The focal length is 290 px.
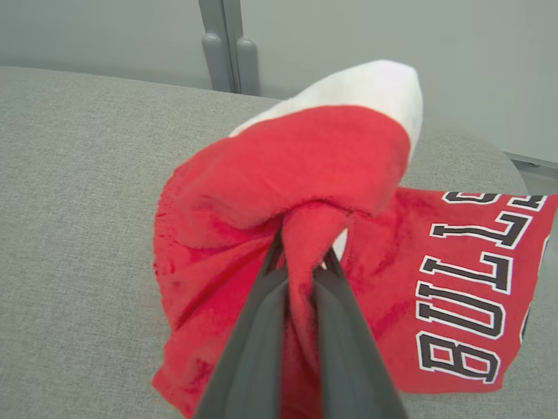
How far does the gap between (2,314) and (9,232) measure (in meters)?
0.06

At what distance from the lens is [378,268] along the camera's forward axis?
19.9cm

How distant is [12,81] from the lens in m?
0.31

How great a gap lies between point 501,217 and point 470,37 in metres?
0.40

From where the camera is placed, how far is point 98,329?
204 mm

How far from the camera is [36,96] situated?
300 millimetres

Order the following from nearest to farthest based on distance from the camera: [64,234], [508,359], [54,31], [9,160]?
[508,359] → [64,234] → [9,160] → [54,31]

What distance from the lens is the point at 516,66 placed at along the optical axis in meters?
0.46

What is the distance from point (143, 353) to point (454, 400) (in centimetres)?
22.2

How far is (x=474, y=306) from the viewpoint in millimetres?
180

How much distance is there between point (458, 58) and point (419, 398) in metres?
0.52

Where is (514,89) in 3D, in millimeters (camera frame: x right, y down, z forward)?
(432, -219, 497)

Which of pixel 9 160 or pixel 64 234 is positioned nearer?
pixel 64 234

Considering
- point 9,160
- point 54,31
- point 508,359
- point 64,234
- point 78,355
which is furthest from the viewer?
point 54,31

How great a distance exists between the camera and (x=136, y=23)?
0.52m

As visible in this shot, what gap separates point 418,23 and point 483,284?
1.417ft

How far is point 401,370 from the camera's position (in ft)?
0.58

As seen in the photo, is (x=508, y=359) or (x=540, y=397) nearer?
(x=508, y=359)

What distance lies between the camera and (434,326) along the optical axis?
0.18 m

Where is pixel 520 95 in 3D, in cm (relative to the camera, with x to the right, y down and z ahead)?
(44.9, -21.3, 50.3)

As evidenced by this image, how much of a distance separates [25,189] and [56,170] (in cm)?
2.7

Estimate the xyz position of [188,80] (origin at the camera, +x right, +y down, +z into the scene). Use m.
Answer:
(-0.192, -0.275, 0.613)

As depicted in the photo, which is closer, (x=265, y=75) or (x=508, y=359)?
(x=508, y=359)
